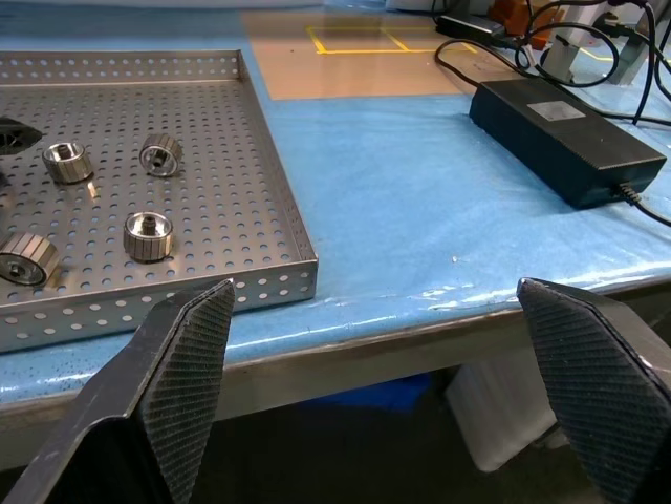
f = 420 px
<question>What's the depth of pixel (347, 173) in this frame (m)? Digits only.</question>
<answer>0.434</answer>
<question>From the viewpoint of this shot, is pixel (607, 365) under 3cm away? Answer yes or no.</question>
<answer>No.</answer>
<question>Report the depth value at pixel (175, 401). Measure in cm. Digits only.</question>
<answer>6.9</answer>
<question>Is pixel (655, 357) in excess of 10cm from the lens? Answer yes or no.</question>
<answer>No.</answer>
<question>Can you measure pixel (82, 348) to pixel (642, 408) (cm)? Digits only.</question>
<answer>29.3</answer>
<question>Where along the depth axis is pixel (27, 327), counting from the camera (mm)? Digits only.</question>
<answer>250</answer>
